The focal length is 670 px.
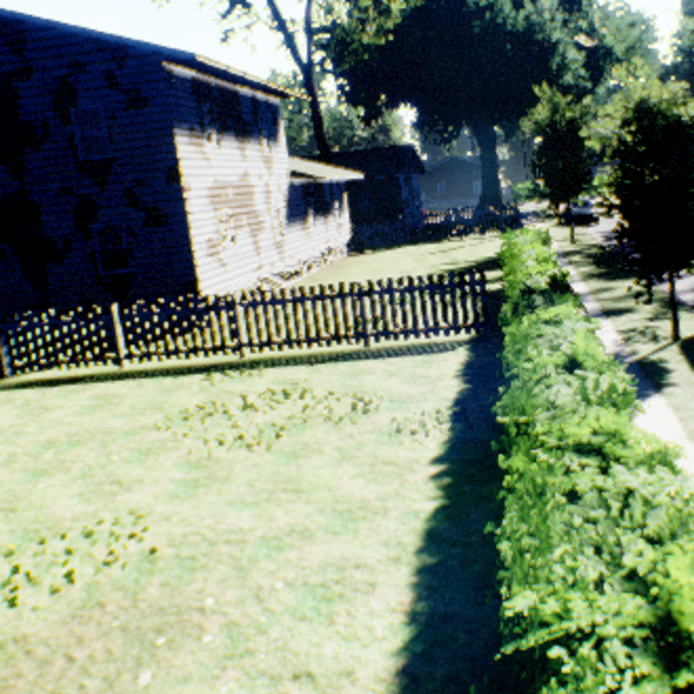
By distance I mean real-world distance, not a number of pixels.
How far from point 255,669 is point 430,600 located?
1.57 meters

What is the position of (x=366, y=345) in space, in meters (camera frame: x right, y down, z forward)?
(0.56, -0.08, 16.43)

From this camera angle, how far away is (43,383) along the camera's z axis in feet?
58.1

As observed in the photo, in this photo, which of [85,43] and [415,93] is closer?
[85,43]

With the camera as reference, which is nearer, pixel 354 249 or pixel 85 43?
pixel 85 43

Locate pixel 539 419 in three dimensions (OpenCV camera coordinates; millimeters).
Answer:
(1642, 604, 5608)

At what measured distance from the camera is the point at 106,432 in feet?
43.0

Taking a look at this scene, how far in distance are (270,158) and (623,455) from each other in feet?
82.6

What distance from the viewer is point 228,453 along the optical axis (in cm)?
1103

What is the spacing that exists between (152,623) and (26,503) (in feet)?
14.2

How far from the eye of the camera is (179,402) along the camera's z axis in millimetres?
14240

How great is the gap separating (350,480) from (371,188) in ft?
128

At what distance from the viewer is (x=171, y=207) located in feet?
69.1

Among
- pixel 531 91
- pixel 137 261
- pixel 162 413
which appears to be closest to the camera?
pixel 162 413

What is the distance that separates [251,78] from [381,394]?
49.1 ft

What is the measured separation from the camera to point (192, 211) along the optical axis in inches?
835

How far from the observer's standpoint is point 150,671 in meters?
6.21

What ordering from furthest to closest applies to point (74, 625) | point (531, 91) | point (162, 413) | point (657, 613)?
1. point (531, 91)
2. point (162, 413)
3. point (74, 625)
4. point (657, 613)

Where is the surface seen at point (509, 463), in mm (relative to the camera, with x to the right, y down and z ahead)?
(1203, 836, 4889)

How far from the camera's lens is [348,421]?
11539 mm

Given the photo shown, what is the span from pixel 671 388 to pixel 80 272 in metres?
18.2

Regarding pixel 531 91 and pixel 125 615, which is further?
pixel 531 91

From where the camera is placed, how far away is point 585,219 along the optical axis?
1516 inches
